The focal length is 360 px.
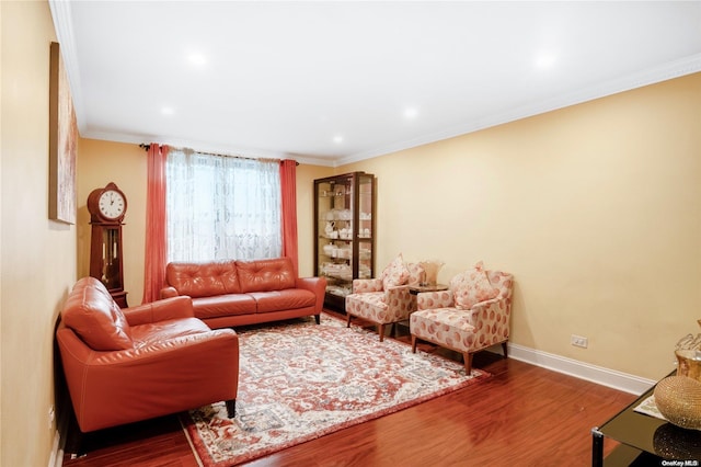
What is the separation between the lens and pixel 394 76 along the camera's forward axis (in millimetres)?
2959

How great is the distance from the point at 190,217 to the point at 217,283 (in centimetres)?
108

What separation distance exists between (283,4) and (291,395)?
2.74 m

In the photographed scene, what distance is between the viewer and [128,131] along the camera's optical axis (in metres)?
4.61

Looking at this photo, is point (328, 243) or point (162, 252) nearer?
point (162, 252)

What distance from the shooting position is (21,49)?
1.25m

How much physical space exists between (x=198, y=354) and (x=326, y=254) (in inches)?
160

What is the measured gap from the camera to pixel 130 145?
15.9 ft

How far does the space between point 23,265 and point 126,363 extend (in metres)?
1.00

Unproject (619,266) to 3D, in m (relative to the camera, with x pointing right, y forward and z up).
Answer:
(2.30, 3.08, -0.29)

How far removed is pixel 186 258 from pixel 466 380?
4049mm

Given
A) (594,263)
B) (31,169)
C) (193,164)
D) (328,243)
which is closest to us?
(31,169)

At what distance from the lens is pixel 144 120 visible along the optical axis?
164 inches

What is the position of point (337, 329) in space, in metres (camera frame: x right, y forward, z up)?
(-0.17, 4.77, -1.27)

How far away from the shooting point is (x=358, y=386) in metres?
3.04

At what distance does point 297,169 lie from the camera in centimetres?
625

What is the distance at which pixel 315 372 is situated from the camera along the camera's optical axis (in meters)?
3.35

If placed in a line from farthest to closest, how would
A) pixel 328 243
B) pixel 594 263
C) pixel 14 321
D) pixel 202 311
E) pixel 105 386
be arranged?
pixel 328 243 > pixel 202 311 > pixel 594 263 > pixel 105 386 > pixel 14 321

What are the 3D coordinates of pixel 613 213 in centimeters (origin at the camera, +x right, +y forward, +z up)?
(228, 310, 18)

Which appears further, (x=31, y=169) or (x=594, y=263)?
(x=594, y=263)

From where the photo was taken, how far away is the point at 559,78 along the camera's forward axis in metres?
2.99

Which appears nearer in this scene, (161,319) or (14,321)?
(14,321)

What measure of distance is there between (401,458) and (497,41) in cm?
272
